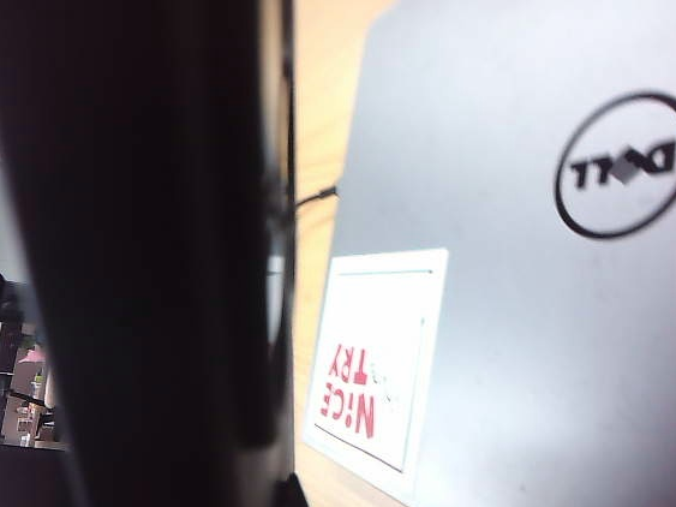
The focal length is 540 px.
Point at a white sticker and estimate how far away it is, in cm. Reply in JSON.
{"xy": [376, 367], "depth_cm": 23.0}
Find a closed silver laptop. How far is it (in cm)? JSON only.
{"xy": [544, 359], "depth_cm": 15.5}
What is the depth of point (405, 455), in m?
0.203
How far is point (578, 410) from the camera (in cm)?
14.3
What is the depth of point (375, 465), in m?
0.219
